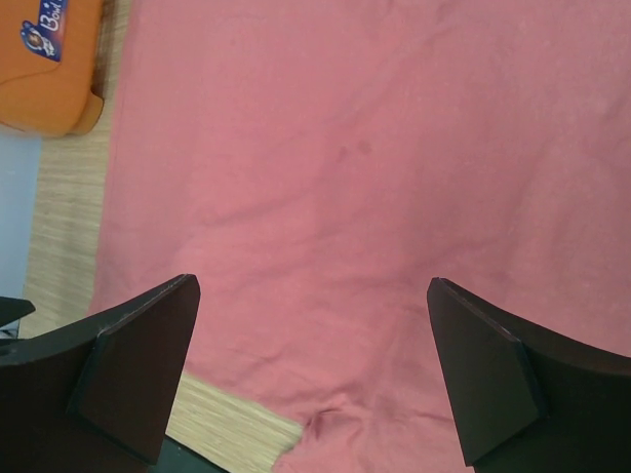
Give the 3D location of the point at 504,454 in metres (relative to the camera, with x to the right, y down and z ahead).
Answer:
(0.043, 0.049, 0.090)

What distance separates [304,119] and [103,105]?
34.7 cm

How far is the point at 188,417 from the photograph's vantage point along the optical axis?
0.427m

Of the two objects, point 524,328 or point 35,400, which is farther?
point 524,328

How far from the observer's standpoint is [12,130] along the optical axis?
0.536m

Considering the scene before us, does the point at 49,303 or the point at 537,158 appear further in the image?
the point at 49,303

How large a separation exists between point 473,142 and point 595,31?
9.5 cm

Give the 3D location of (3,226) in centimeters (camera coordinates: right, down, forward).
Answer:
(-51.6, -1.7, 66.0)

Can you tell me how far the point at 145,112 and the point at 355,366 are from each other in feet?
1.300

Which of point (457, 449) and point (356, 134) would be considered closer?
point (457, 449)

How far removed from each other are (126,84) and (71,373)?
541mm

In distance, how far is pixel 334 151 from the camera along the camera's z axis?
1.137 feet

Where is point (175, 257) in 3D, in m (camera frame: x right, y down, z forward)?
(-0.157, 0.023, 0.451)

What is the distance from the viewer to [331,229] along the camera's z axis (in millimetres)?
343

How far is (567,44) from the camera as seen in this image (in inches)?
10.13

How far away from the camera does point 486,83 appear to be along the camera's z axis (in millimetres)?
282

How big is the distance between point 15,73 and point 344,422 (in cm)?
51.6

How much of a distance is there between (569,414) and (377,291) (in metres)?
0.253

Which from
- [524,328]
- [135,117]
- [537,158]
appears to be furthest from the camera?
[135,117]

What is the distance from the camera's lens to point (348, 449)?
1.064ft

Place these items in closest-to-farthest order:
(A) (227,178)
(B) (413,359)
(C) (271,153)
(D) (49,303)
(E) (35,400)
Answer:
(E) (35,400) → (B) (413,359) → (C) (271,153) → (A) (227,178) → (D) (49,303)

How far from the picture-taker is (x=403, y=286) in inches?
12.08

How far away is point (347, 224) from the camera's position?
0.336m
